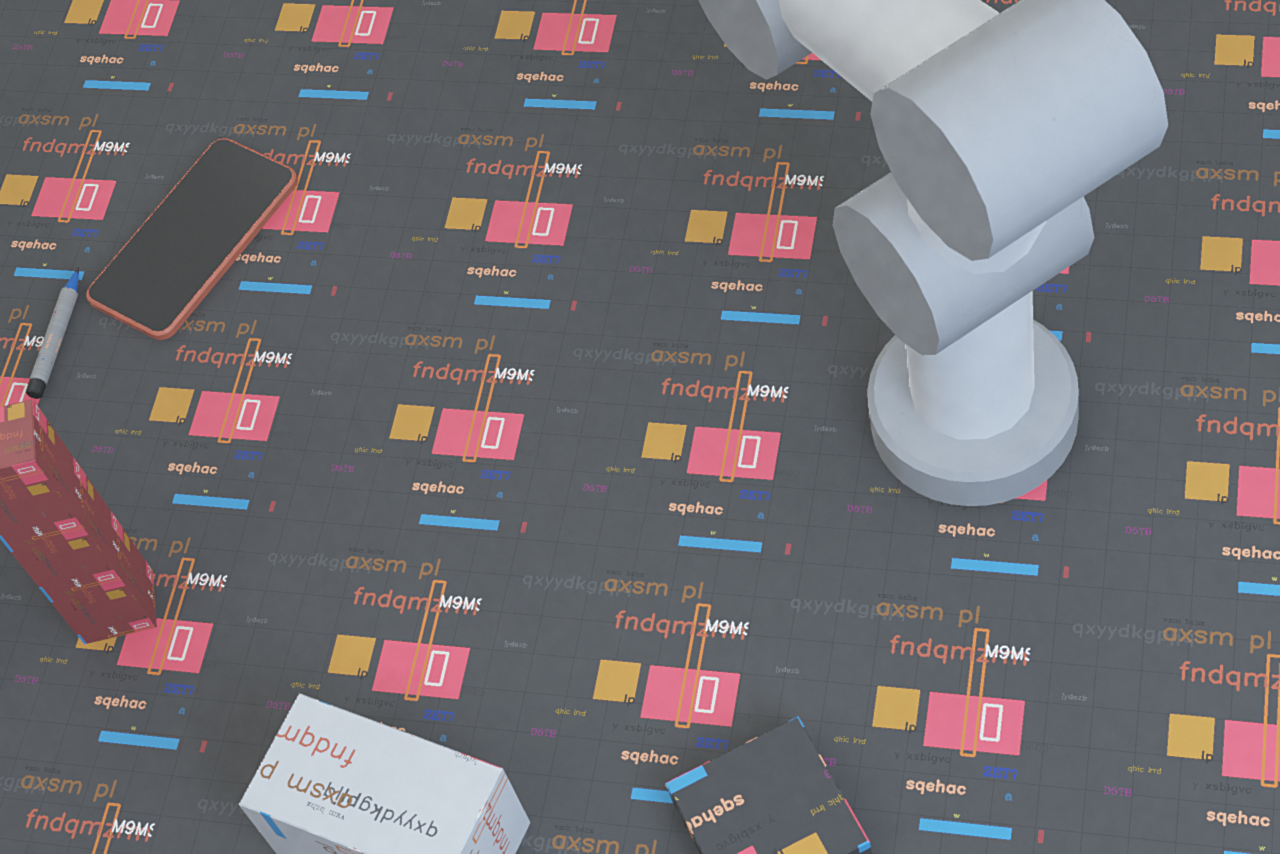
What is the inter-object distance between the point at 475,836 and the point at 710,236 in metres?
0.432

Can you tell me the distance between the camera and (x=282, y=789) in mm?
1220

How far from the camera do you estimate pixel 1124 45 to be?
1.027 meters

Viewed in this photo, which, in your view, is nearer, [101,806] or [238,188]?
[101,806]

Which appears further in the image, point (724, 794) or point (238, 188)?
point (238, 188)

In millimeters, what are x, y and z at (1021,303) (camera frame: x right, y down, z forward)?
(197, -64, 1224)

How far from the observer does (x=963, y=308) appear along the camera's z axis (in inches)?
46.00

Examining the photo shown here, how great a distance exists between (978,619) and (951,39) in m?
0.361

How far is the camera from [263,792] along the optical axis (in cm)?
122.1

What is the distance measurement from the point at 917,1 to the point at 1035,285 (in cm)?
17.0

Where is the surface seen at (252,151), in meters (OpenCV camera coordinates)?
(-0.251, -0.179, 1.536)

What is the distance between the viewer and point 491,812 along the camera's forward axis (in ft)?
3.975

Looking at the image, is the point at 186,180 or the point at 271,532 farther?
the point at 186,180

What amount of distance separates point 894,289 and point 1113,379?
0.226 metres

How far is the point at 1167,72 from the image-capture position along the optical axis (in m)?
1.467

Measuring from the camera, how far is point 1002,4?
4.971 ft

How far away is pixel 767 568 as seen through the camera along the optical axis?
1.329m
